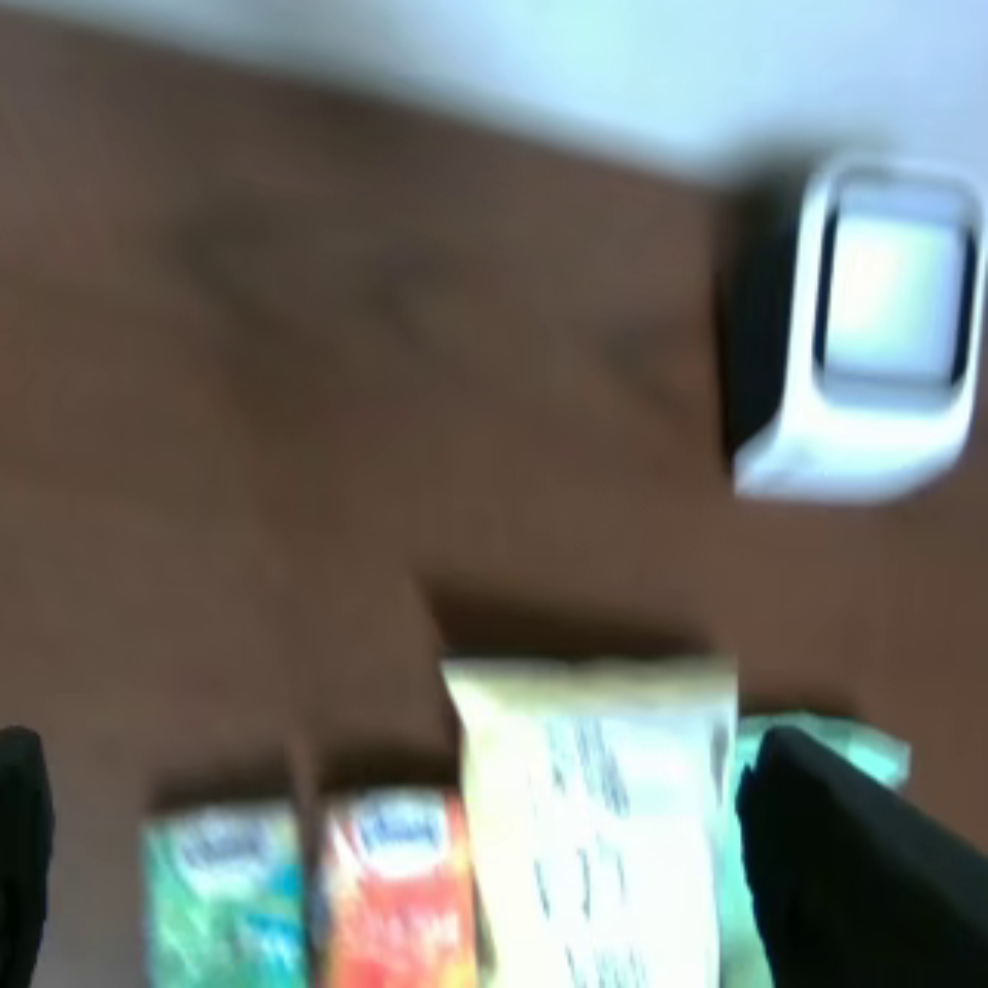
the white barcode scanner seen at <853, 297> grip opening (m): 0.107
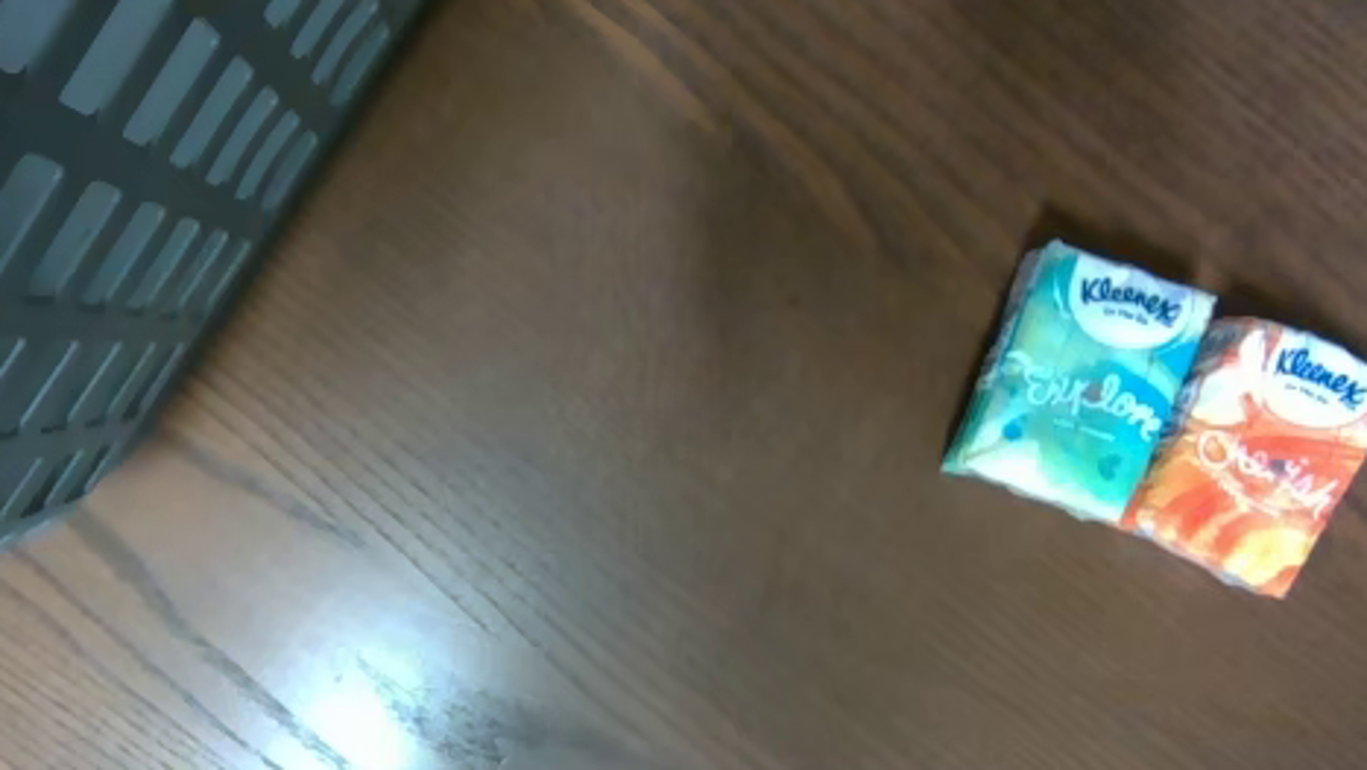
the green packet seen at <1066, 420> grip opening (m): 0.055
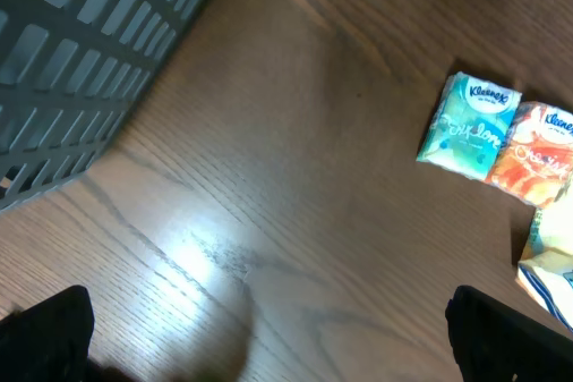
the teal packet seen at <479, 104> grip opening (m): 0.054
